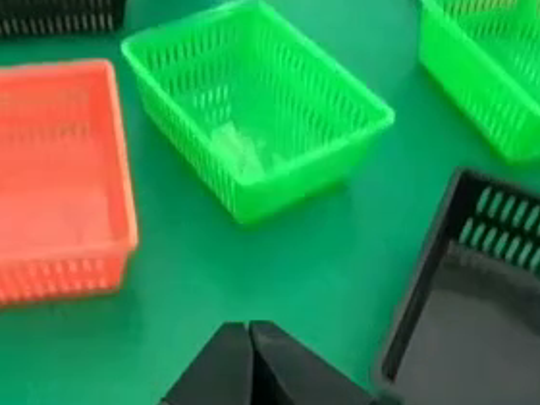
- Estimate the true distance between the spot at (294, 307) and the spot at (344, 24). Use millimetres. Leave out the unit.
= 277
- How far is it from the spot at (483, 296) over to the spot at (539, 2) in millimetres? Leave out the unit.
= 256
- From this vantage point, how far off is the spot at (294, 307) in millimetres? Leave out the unit.
= 345
- Depth reading at the spot at (539, 2) in millimetres? Leave out the unit.
= 503
